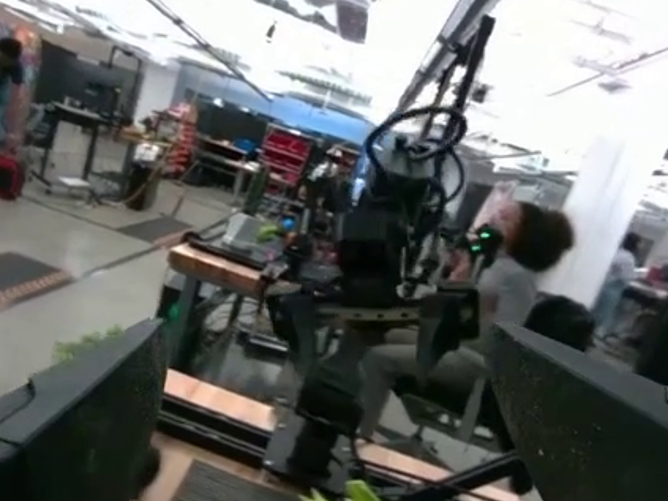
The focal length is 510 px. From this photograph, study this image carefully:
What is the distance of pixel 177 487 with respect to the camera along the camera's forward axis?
603mm

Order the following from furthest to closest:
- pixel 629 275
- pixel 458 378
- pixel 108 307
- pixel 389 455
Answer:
1. pixel 629 275
2. pixel 108 307
3. pixel 458 378
4. pixel 389 455

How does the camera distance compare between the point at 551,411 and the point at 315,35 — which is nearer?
the point at 551,411

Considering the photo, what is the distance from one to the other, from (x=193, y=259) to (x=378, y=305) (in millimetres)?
1352

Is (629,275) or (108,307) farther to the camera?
(629,275)

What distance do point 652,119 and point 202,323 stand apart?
3.89 m

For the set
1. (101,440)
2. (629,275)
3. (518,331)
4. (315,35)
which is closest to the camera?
(101,440)

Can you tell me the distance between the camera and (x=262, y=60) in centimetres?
517.7

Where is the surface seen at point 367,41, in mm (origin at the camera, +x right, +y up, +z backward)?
(313, 2046, -5070)

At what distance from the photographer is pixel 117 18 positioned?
5158mm

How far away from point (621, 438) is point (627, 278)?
16.788 ft

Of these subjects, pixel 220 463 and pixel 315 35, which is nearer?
pixel 220 463

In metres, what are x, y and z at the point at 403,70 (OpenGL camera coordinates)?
(0.674, 1.782, -5.144)

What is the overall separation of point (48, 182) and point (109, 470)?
6.14m

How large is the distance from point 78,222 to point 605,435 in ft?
17.77

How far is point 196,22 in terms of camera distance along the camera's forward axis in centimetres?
516.7

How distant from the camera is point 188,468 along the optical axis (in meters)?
0.65

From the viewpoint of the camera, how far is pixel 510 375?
0.10 m

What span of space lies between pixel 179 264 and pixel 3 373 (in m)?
1.14

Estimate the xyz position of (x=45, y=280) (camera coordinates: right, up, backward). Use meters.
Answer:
(-1.934, -0.200, -3.252)

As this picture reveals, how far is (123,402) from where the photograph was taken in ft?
0.26

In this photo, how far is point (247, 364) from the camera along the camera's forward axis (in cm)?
271.0

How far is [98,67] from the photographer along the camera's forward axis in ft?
16.94
